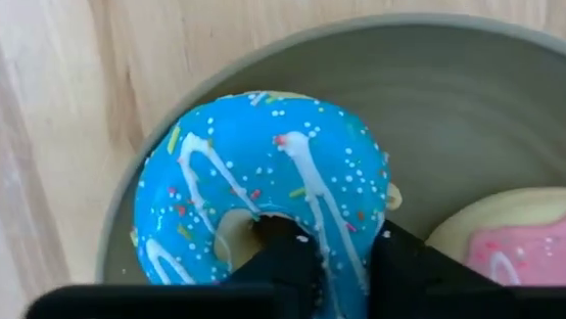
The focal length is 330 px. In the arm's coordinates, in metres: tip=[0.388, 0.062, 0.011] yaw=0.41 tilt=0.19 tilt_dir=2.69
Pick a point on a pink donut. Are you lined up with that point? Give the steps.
Pink donut: at (547, 245)
Going straight down, the gripper lands at: (335, 215)
Gap right in the image ≈ 0.058 m
Gap up in the image ≈ 0.000 m
Image right, in the arm's axes = (cos(yaw), sin(yaw)) = (cos(0.41), sin(0.41)) = (0.917, 0.399)
Image up, in the arm's axes = (-sin(yaw), cos(yaw)) = (-0.399, 0.917)
Move = gap right · image right + gap up · image up = 0.058 · (0.917, 0.399) + 0.000 · (-0.399, 0.917) = (0.053, 0.023) m
New position = tip + move = (0.388, 0.062) + (0.053, 0.023) = (0.441, 0.085) m
Length of the move = √(0.053² + 0.023²) = 0.058 m
Lined up (within 0.02 m)? 0.058 ≥ 0.02, so no
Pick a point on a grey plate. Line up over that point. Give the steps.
Grey plate: at (465, 97)
Going straight down, the gripper lands at: (335, 215)
Gap right in the image ≈ 0.040 m
Gap up in the image ≈ 0.038 m
Image right, in the arm's axes = (cos(yaw), sin(yaw)) = (cos(0.41), sin(0.41)) = (0.917, 0.399)
Image up, in the arm's axes = (-sin(yaw), cos(yaw)) = (-0.399, 0.917)
Move = gap right · image right + gap up · image up = 0.040 · (0.917, 0.399) + 0.038 · (-0.399, 0.917) = (0.022, 0.051) m
New position = tip + move = (0.388, 0.062) + (0.022, 0.051) = (0.410, 0.113) m
Length of the move = √(0.022² + 0.051²) = 0.056 m
Lined up before the move (within 0.02 m)? 0.056 ≥ 0.02, so no
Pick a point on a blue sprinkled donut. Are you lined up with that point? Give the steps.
Blue sprinkled donut: at (266, 199)
Going straight down, the gripper lands at: (335, 215)
Gap right in the image ≈ -0.016 m
Gap up in the image ≈ 0.015 m
Image right, in the arm's axes = (cos(yaw), sin(yaw)) = (cos(0.41), sin(0.41)) = (0.917, 0.399)
Image up, in the arm's axes = (-sin(yaw), cos(yaw)) = (-0.399, 0.917)
Move = gap right · image right + gap up · image up = -0.016 · (0.917, 0.399) + 0.015 · (-0.399, 0.917) = (-0.021, 0.007) m
New position = tip + move = (0.388, 0.062) + (-0.021, 0.007) = (0.367, 0.069) m
Length of the move = √((-0.021)² + 0.007²) = 0.022 m
Lined up (within 0.02 m)? 0.022 ≥ 0.02, so no
